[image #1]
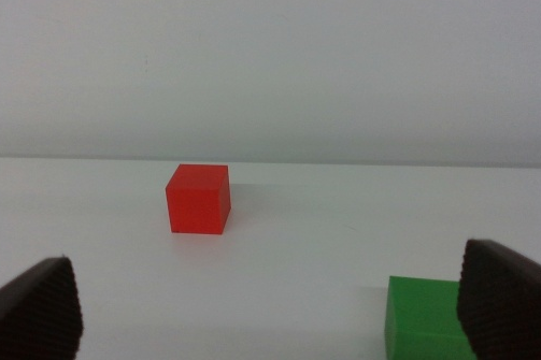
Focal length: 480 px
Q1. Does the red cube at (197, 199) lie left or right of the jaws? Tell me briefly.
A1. The red cube at (197, 199)? left.

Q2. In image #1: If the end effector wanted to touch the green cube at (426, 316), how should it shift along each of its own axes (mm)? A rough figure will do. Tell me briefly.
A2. Looks like 95 mm right, 106 mm down and 137 mm forward.

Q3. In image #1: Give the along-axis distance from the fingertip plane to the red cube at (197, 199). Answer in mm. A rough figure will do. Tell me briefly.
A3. Estimated 304 mm.

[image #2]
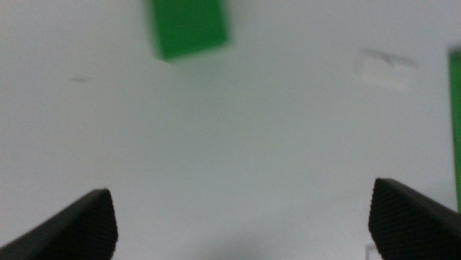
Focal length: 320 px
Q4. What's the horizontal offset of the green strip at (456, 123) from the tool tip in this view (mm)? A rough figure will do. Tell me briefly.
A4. About 194 mm right.

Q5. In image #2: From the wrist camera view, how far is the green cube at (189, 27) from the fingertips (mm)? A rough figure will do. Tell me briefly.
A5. Around 143 mm to the green cube at (189, 27).

